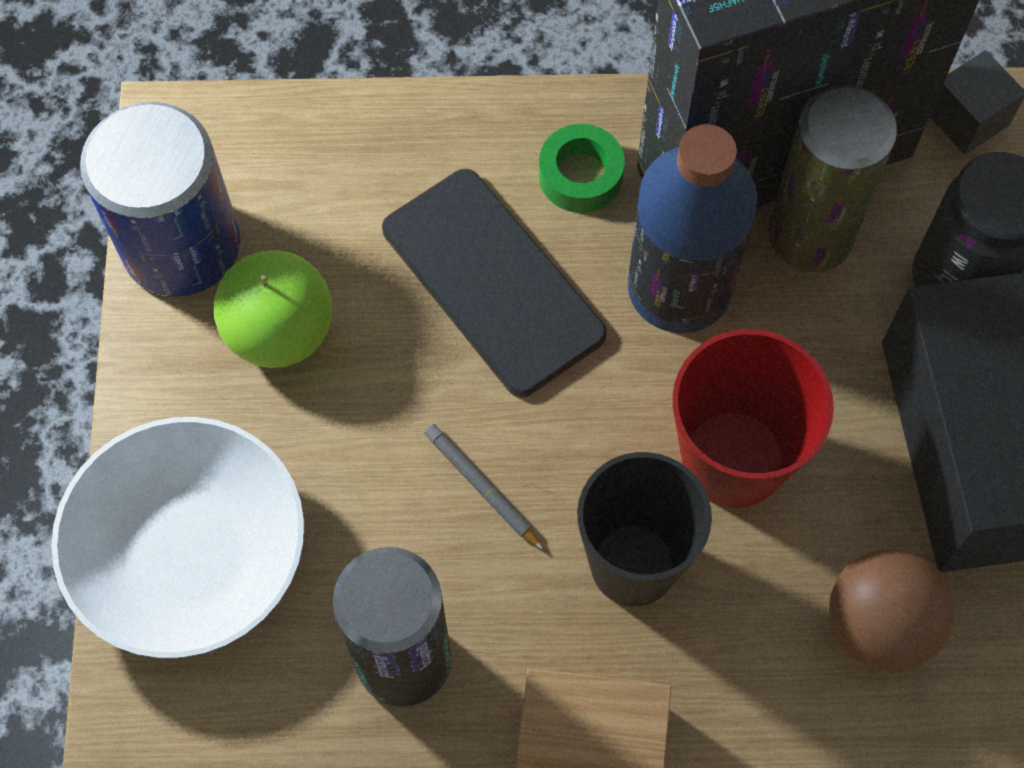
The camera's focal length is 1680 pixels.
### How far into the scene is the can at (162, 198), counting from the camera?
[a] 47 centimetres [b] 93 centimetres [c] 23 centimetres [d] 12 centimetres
[b]

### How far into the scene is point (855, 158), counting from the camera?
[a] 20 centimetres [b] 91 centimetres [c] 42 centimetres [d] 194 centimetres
[b]

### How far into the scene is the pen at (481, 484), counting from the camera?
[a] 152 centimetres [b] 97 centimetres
[b]

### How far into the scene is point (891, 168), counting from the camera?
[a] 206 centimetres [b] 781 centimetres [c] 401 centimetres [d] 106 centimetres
[d]

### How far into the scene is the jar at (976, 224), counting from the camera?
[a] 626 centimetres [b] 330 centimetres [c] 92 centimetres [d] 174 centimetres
[c]

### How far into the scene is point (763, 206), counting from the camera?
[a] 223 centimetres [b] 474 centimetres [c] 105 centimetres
[c]

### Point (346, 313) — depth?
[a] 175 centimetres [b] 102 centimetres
[b]

